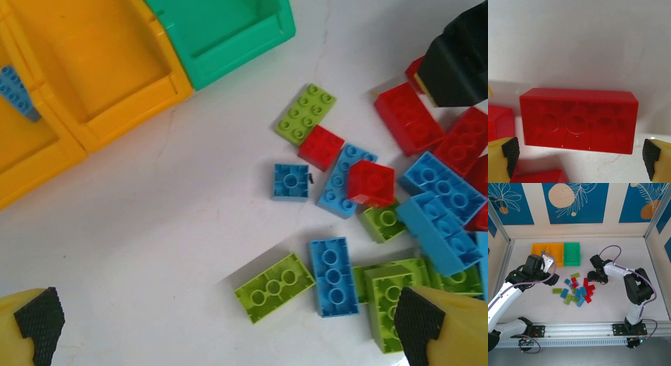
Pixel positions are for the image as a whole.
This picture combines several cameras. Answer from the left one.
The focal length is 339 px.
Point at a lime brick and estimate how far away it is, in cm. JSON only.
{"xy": [276, 287], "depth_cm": 29.0}
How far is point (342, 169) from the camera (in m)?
0.306
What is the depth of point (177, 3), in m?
0.395
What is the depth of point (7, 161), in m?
0.362
